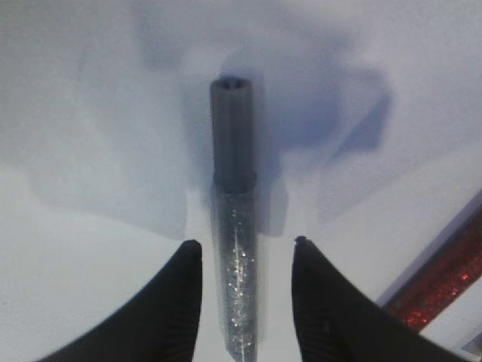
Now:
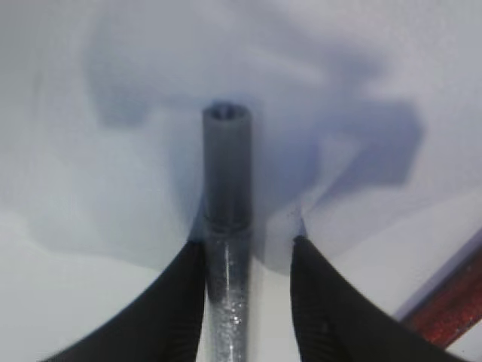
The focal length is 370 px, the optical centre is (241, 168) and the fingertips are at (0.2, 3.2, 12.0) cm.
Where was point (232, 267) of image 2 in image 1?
[238, 227]
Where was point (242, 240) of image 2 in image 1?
[247, 202]
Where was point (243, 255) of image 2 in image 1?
[248, 217]
